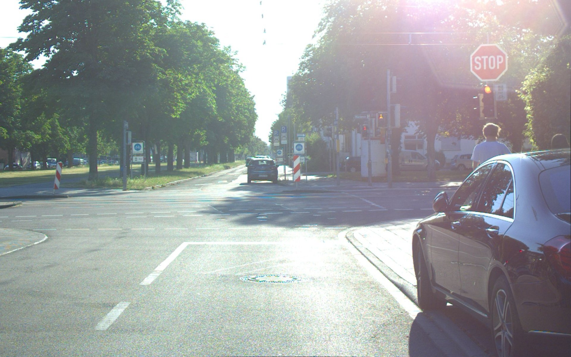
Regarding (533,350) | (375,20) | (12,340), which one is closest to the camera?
(533,350)

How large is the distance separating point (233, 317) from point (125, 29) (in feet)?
161

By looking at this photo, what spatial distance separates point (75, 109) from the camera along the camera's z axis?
50624 millimetres

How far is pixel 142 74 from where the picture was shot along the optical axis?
52.0m

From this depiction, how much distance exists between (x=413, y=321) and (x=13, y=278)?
5083 millimetres

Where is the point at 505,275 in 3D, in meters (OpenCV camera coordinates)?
(1.54, 0.69, 7.08)

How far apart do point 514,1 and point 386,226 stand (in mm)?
6571

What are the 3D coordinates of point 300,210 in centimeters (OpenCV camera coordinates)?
(45, 93, 2729)

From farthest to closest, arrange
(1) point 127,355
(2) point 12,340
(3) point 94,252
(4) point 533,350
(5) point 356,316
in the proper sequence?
(3) point 94,252, (5) point 356,316, (2) point 12,340, (1) point 127,355, (4) point 533,350

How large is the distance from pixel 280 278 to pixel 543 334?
6.55 metres

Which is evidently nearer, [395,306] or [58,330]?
[58,330]

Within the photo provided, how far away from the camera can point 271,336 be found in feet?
27.8

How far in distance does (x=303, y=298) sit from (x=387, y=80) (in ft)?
124

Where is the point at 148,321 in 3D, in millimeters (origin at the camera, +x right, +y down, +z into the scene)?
(-1202, 1295, 9085)

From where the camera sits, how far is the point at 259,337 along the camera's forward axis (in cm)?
838

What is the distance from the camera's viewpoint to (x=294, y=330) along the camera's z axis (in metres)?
8.71

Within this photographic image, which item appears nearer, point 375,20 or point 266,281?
point 266,281

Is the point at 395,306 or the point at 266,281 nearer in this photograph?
the point at 395,306

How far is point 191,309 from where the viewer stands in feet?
32.2

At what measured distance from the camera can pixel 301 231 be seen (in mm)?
20906

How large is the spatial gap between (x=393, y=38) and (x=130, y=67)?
522 inches

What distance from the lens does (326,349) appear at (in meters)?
7.94

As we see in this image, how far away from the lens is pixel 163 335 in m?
8.38
